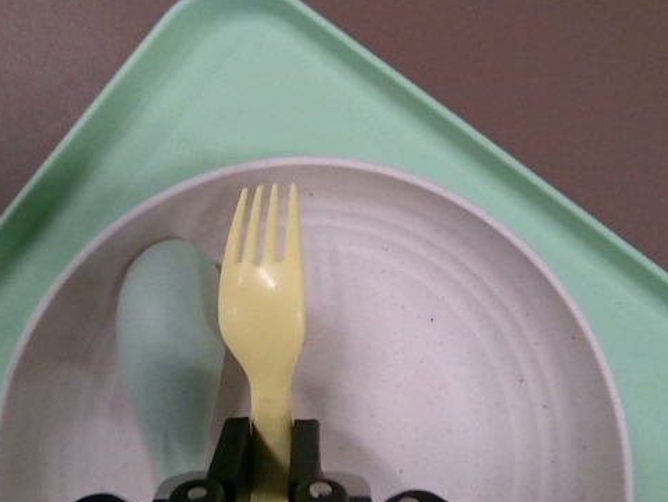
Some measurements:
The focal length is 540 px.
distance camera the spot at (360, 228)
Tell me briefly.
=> Close to 182 mm.
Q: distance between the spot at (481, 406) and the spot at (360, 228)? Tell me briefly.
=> Estimated: 73 mm.
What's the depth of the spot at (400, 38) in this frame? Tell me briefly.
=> I'd say 202 mm.
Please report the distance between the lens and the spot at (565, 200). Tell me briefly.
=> I'd say 193 mm.
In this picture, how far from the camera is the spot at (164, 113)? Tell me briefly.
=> Estimated at 193 mm.
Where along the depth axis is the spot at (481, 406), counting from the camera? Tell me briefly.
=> 185 mm from the camera.
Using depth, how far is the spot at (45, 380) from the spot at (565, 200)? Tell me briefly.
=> Just about 187 mm.
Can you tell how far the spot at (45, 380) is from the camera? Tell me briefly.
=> 170 mm, roughly.
